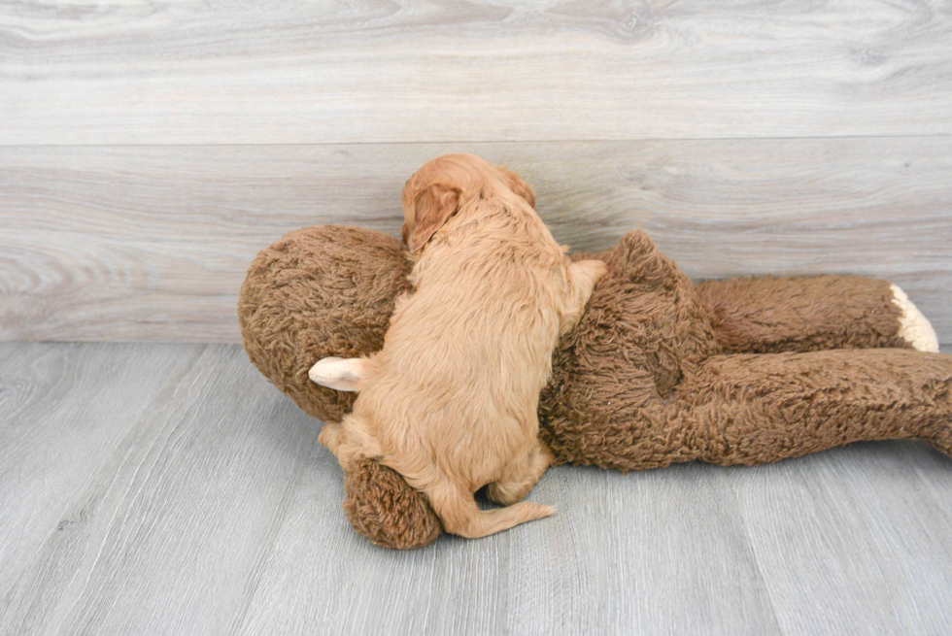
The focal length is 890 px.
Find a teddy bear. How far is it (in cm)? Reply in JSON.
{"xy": [622, 361], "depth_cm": 65.1}
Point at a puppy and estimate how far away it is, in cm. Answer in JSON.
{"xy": [466, 347], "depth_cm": 59.0}
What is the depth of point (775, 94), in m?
0.693
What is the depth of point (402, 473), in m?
0.588
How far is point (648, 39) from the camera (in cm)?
67.4
